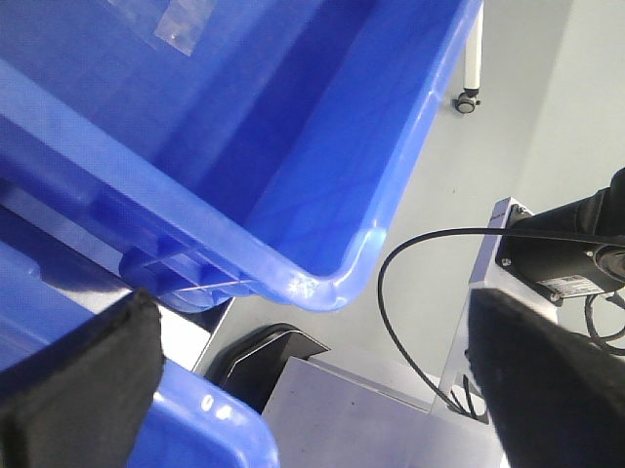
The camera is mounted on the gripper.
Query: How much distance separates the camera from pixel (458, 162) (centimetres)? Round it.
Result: I'd estimate 164 cm.
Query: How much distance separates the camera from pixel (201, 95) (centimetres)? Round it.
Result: I'd estimate 37 cm.
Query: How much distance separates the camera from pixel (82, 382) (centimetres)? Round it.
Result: I'd estimate 8 cm.
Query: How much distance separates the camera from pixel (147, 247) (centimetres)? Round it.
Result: I'd estimate 25 cm.
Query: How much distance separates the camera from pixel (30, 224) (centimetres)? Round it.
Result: I'd estimate 28 cm.
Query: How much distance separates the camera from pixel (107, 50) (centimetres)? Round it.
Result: I'd estimate 34 cm.
